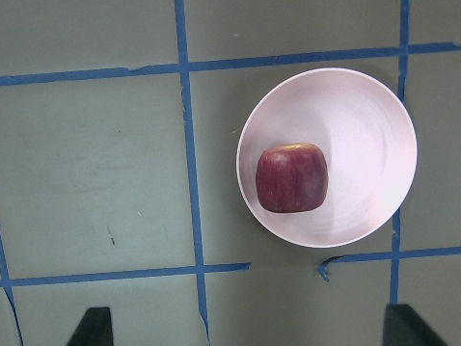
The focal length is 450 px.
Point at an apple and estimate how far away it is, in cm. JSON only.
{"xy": [290, 173], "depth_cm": 44.4}
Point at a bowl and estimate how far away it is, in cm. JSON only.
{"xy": [338, 110], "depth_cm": 49.6}
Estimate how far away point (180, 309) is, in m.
0.563
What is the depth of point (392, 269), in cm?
55.2
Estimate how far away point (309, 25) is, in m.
0.481
